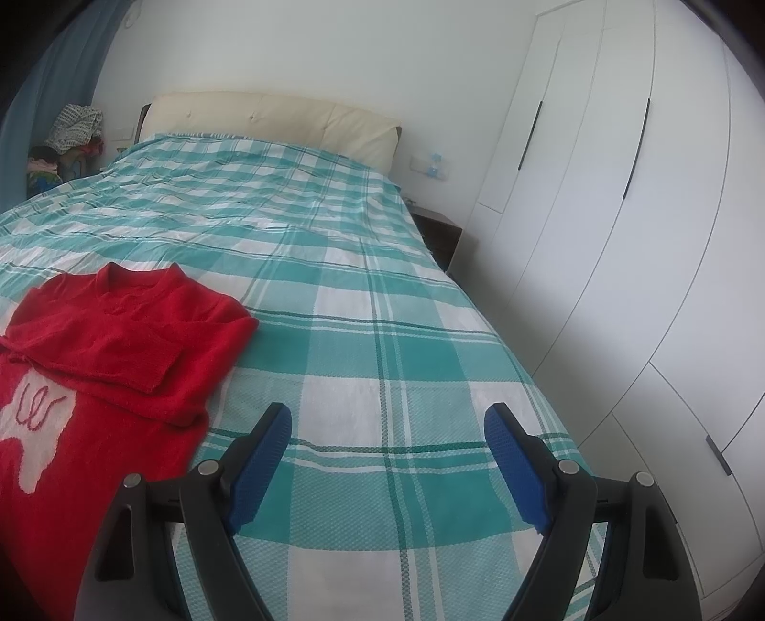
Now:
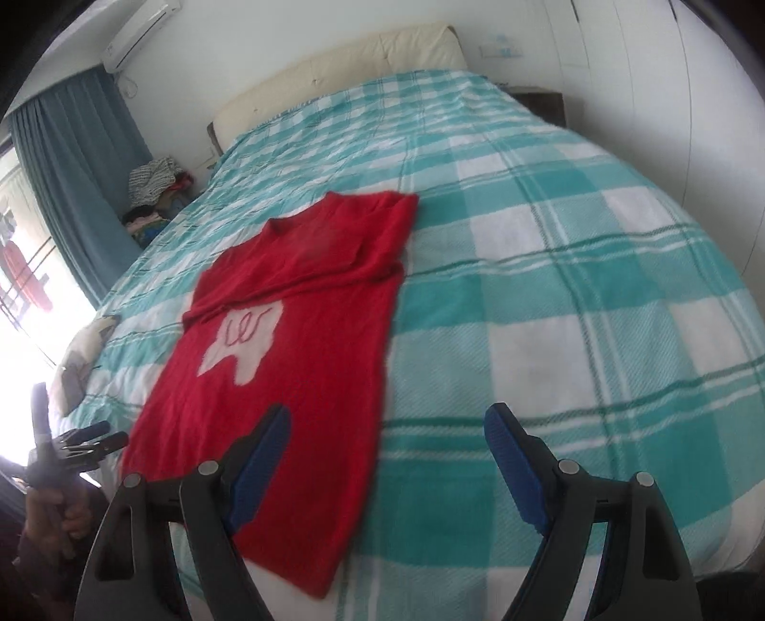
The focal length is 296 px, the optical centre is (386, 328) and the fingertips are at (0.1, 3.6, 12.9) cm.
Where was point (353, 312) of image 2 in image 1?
[140, 461]
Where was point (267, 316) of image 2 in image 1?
[59, 408]
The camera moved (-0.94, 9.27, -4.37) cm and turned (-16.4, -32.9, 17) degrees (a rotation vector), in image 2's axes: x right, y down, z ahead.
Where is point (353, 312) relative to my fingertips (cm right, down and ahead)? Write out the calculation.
Match in image 1: (140, 461)
Lens distortion: too large to triangulate
Estimated depth: about 28.0 cm
Right of the camera = (x - centre x) * depth / focal length = (353 - 386) * 28.0 / 296 = -3.1 cm
Down from the camera = (y - centre y) * depth / focal length = (312 - 328) * 28.0 / 296 = -1.5 cm
From the fingertips = (right, down, depth) - fingertips = (-3.1, -1.5, 28.0) - (0.1, 3.6, 12.9) = (-3.2, -5.1, 15.1) cm
Between the fingers? no
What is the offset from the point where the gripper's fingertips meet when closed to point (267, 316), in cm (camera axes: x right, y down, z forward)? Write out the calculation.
Match in image 1: (59, 408)
Lens distortion: too large to triangulate
Estimated depth: about 32.4 cm
Right of the camera: about -13.8 cm
Down from the camera: about -1.4 cm
From the fingertips = (right, down, depth) - fingertips = (-13.8, -1.4, 32.4) - (0.1, 3.6, 12.9) = (-13.9, -5.0, 19.5) cm
Between the fingers? no
